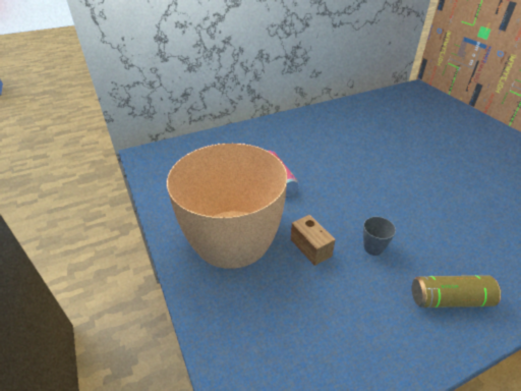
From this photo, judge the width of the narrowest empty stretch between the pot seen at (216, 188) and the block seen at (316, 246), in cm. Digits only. 2.6
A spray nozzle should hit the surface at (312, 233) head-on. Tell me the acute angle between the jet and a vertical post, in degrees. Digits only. 0
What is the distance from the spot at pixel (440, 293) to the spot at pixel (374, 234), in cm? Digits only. 17.7
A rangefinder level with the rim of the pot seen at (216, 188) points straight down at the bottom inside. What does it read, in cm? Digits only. 16.4
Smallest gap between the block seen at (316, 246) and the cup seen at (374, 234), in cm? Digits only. 6.0
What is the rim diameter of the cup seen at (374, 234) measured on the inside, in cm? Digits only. 5.8
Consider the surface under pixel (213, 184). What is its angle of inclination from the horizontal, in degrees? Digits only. 79
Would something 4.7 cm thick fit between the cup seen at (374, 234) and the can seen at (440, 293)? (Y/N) Y
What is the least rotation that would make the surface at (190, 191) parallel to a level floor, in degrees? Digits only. 81
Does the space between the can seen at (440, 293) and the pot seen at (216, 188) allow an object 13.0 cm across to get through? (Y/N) Y
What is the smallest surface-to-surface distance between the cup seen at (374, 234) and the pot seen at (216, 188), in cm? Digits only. 16.1
